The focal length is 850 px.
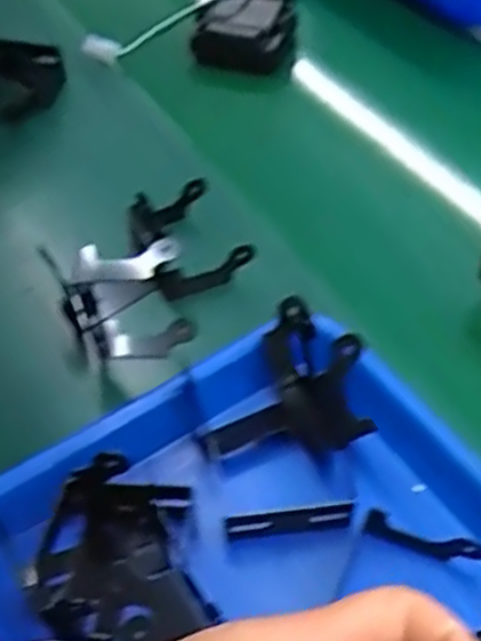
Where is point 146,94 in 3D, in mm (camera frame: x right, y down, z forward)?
(-73, -177, 665)

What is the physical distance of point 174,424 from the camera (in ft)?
1.381

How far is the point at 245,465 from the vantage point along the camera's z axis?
418 mm

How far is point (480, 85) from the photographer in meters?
0.870

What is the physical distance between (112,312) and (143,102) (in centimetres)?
24.0

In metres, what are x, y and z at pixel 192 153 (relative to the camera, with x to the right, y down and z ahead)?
(-0.039, -0.136, 0.691)

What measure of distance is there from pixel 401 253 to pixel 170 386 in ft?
1.368

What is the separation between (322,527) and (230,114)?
1.274 feet

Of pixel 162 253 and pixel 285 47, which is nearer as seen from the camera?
pixel 162 253

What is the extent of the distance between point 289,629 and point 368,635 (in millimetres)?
24

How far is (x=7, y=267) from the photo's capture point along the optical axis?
53.5 cm

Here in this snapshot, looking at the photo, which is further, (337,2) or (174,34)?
(337,2)

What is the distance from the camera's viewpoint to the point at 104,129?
2.095 ft

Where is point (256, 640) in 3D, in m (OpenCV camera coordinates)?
(0.005, 0.089, 0.237)

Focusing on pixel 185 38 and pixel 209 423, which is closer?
pixel 209 423

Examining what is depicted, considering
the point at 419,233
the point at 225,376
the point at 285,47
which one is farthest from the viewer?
the point at 419,233

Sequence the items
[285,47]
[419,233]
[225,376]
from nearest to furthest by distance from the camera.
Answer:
[225,376], [285,47], [419,233]

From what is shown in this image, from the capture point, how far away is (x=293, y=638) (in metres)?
0.239

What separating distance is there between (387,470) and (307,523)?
51 mm

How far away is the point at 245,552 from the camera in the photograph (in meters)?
0.386

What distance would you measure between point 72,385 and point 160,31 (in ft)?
0.910

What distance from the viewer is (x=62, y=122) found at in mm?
620

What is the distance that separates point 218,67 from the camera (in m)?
0.654
